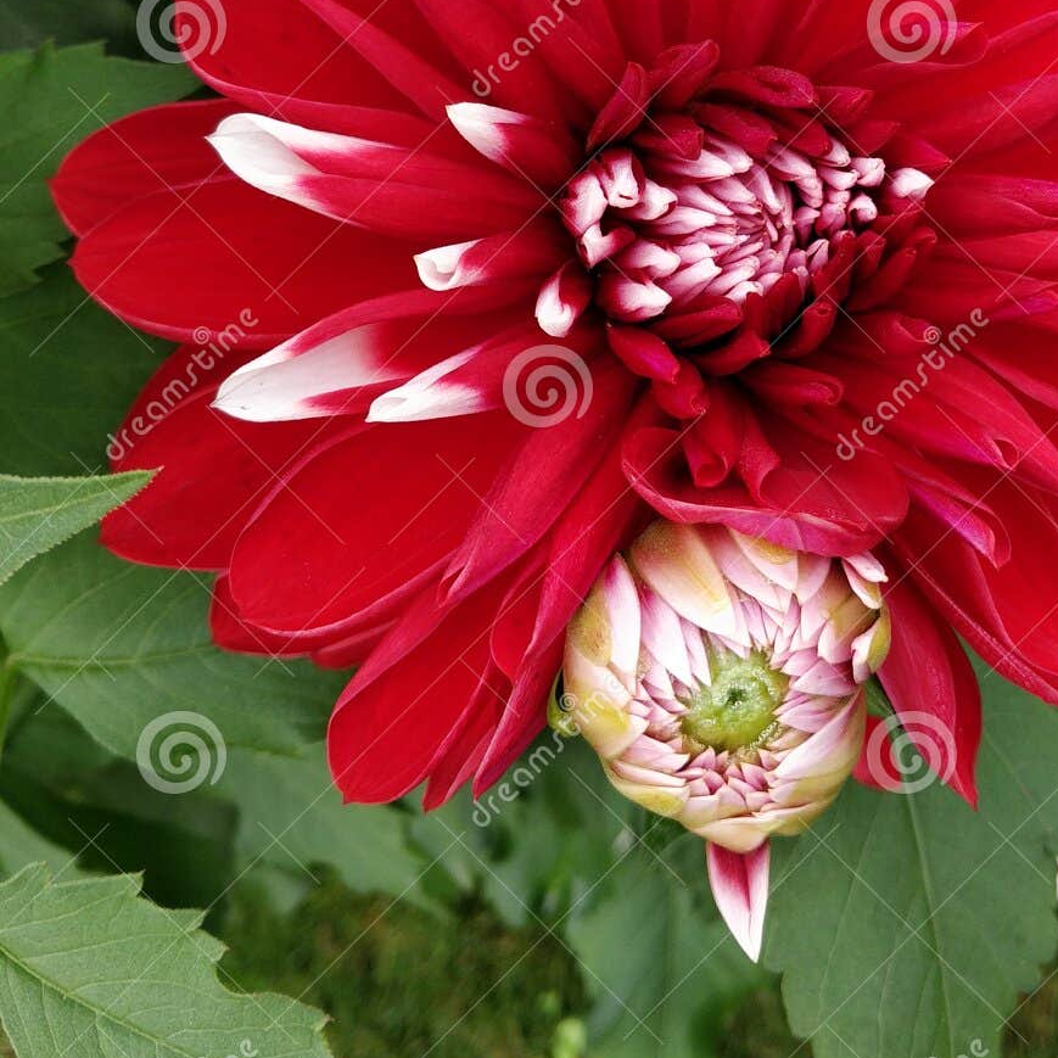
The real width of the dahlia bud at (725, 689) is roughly 0.035 m.
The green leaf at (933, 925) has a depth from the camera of 0.316 m.
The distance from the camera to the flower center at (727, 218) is 0.270 m.
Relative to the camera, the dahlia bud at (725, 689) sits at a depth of 0.258 m.
